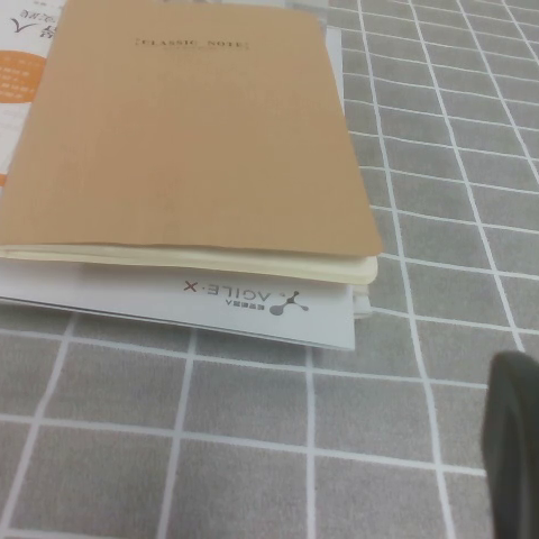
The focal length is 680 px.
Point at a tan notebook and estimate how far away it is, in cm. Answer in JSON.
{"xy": [185, 135], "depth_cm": 28.9}
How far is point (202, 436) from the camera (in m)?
0.242
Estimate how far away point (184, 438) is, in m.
0.240
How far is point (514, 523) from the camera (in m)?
0.103
